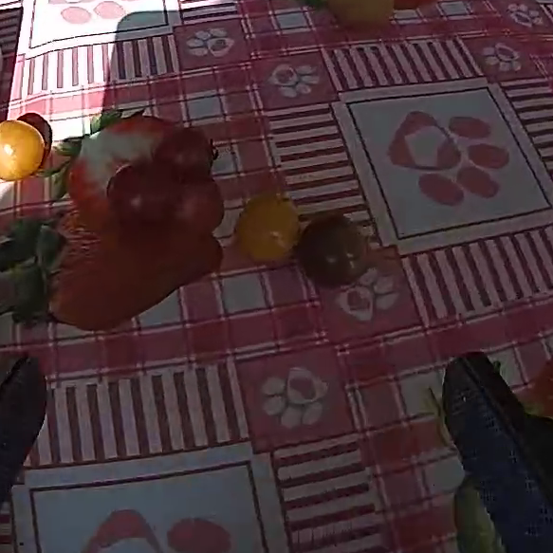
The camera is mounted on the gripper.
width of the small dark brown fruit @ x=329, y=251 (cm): 2.2
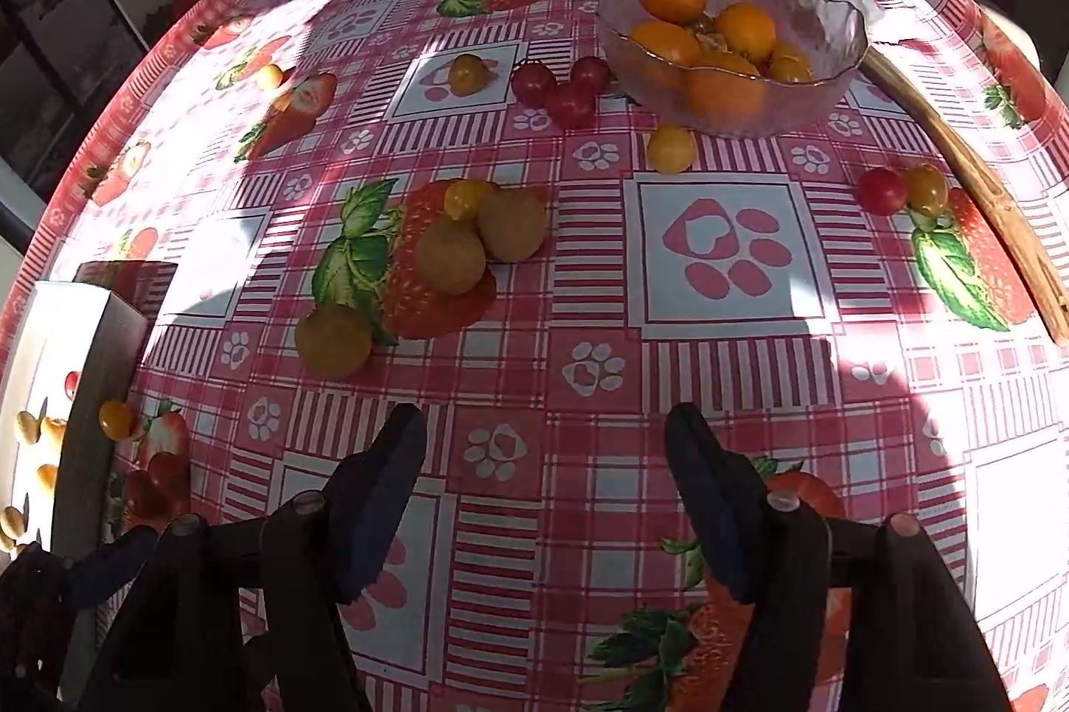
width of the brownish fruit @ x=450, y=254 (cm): 2.5
